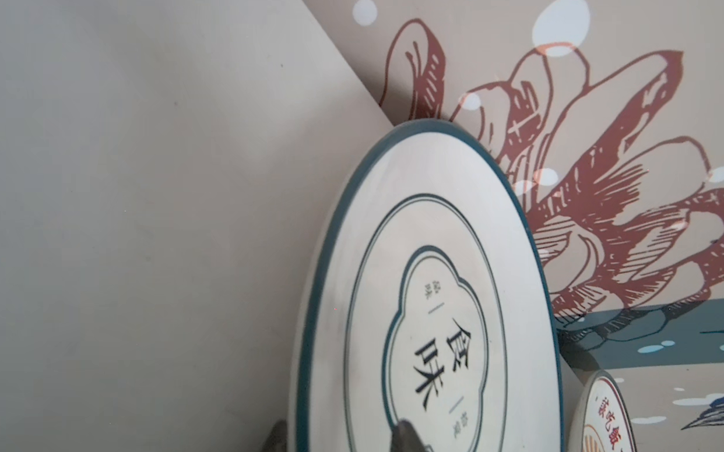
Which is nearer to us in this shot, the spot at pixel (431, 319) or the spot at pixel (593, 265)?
the spot at pixel (431, 319)
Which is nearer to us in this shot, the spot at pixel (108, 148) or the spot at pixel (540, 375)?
the spot at pixel (108, 148)
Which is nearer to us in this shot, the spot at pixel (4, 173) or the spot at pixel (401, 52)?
the spot at pixel (4, 173)
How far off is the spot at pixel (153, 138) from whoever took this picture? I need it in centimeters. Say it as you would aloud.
eight centimetres
